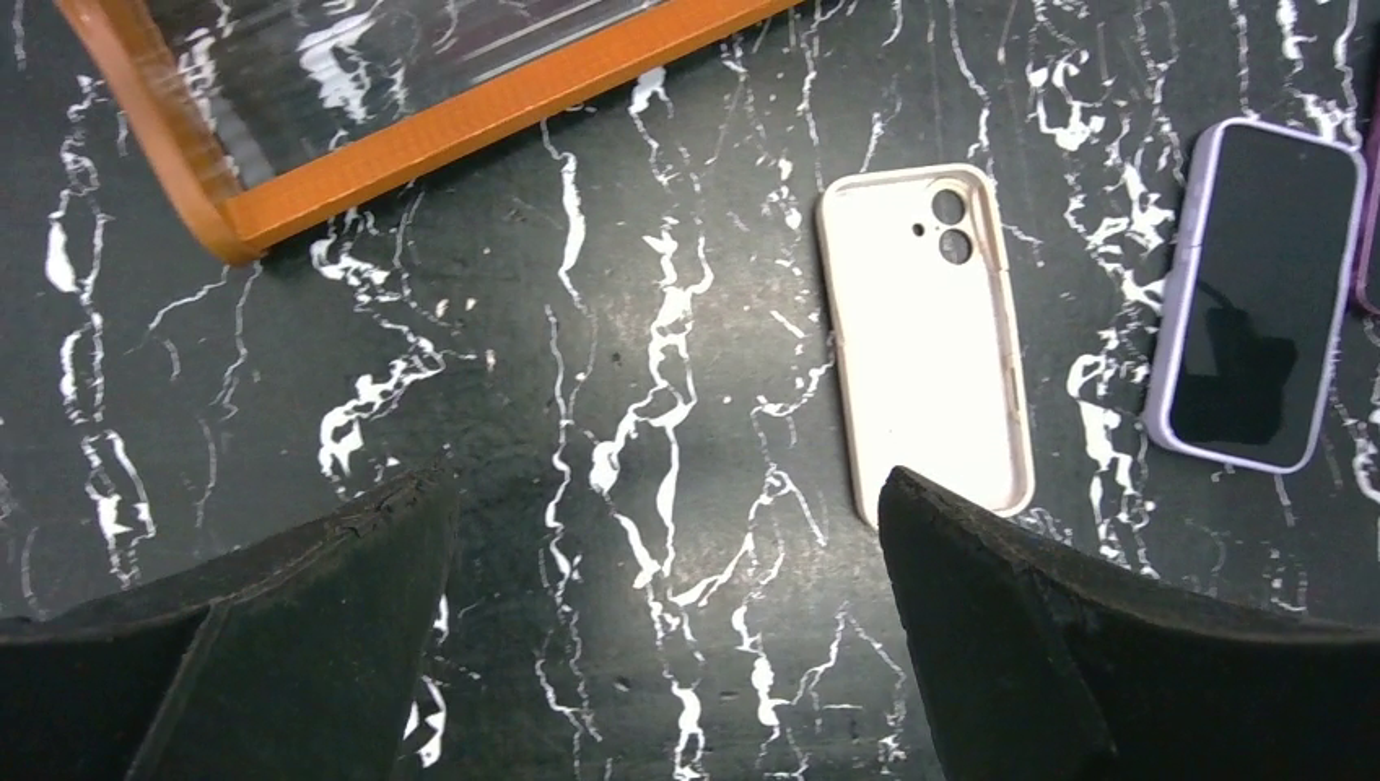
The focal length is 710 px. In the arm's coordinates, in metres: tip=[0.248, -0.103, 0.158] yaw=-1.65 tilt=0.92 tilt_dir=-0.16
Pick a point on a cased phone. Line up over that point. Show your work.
Cased phone: at (1257, 277)
Going straight down, the gripper lands at: (633, 454)
Error right in the image ≈ 0.274 m
Error up in the image ≈ 0.078 m
Image right, in the arm's axes = (cos(yaw), sin(yaw)) = (cos(-1.65), sin(-1.65)) = (-0.079, -0.997)
Image up, in the arm's axes = (-sin(yaw), cos(yaw)) = (0.997, -0.079)
Move = error right × image right + error up × image up = 0.274 × (-0.079, -0.997) + 0.078 × (0.997, -0.079) = (0.056, -0.279) m
Goal = tip + move = (0.248, -0.103) + (0.056, -0.279) = (0.304, -0.382) m
Distance to move = √(0.056² + (-0.279)²) = 0.285 m
Lined up before moving (within 0.02 m)? 0.285 ≥ 0.02, so no
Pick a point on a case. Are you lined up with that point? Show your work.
Case: at (921, 308)
Going straight down, the gripper lands at: (633, 454)
Error right in the image ≈ 0.122 m
Error up in the image ≈ 0.062 m
Image right, in the arm's axes = (cos(yaw), sin(yaw)) = (cos(-1.65), sin(-1.65)) = (-0.079, -0.997)
Image up, in the arm's axes = (-sin(yaw), cos(yaw)) = (0.997, -0.079)
Move = error right × image right + error up × image up = 0.122 × (-0.079, -0.997) + 0.062 × (0.997, -0.079) = (0.052, -0.127) m
Goal = tip + move = (0.248, -0.103) + (0.052, -0.127) = (0.300, -0.230) m
Distance to move = √(0.052² + (-0.127)²) = 0.137 m
Lined up (within 0.02 m)? 0.137 ≥ 0.02, so no
